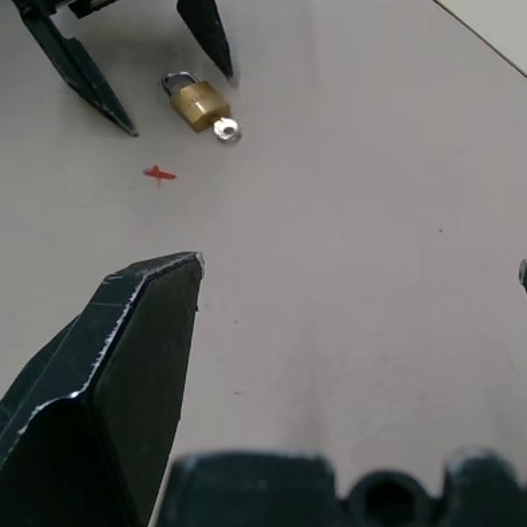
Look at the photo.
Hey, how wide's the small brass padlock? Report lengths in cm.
2.2 centimetres

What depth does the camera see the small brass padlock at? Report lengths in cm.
26.9 centimetres

